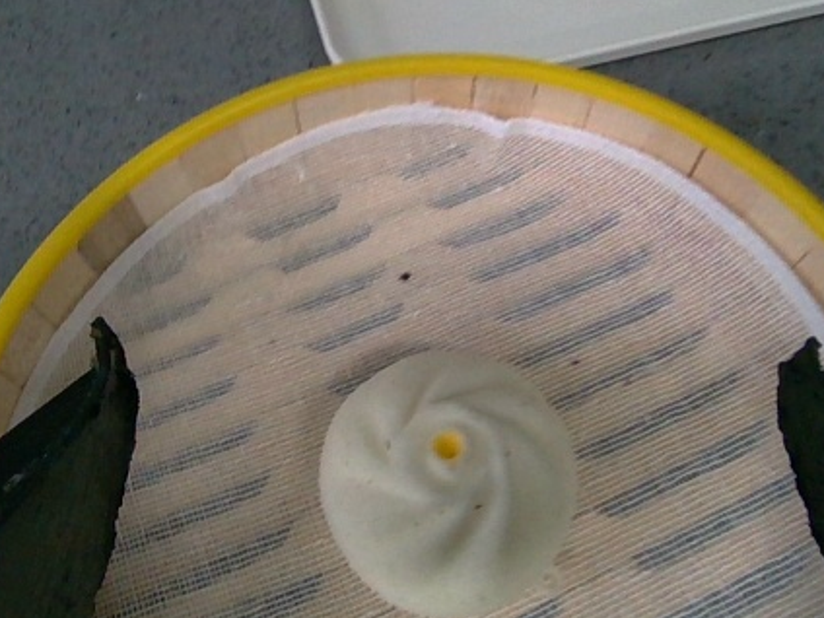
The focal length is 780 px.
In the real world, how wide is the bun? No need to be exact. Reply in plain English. Maybe 55 mm.
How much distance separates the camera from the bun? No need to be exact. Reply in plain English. Approximately 158 mm.
